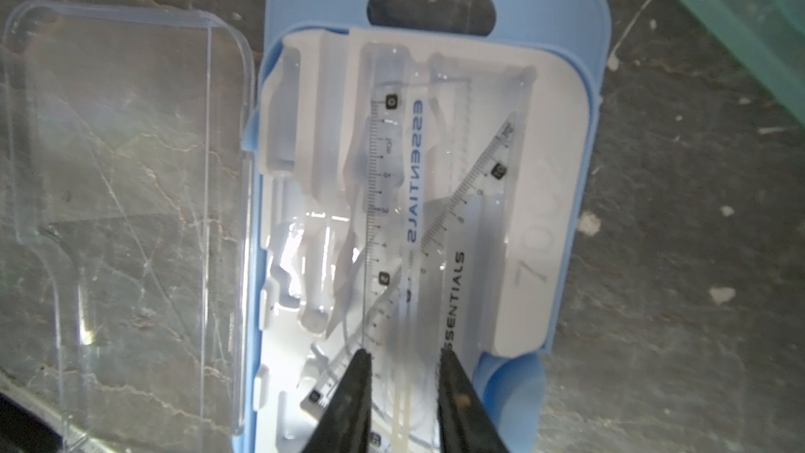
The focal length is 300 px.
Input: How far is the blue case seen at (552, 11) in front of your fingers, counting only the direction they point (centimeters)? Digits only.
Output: 3
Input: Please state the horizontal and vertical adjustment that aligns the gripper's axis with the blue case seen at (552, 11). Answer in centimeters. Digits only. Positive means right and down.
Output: [4, -9]
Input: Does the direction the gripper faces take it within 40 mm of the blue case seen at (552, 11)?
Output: nope
